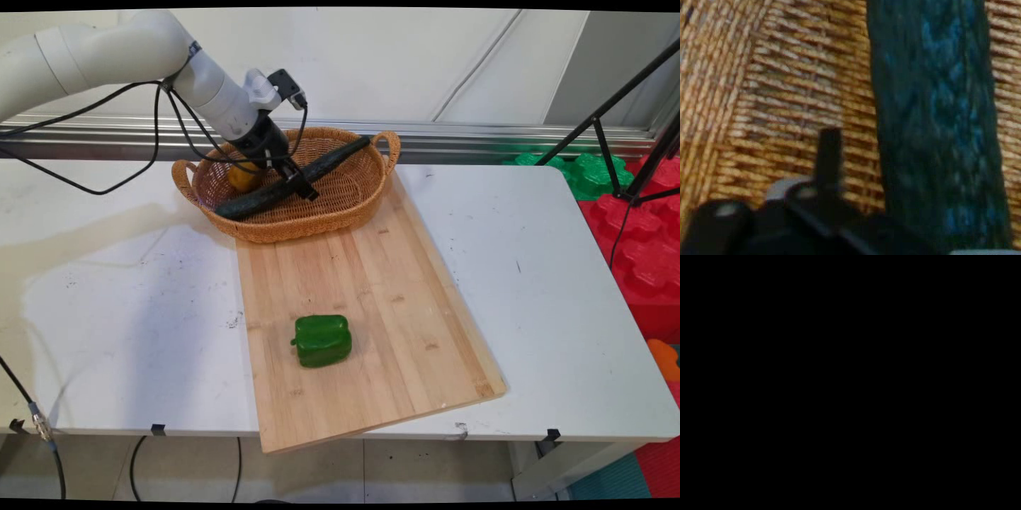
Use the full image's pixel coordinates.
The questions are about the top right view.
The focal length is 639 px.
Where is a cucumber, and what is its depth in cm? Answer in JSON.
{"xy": [931, 51], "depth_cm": 17.2}
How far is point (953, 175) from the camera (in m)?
0.171
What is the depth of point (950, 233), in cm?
17.0
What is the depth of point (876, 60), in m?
0.184
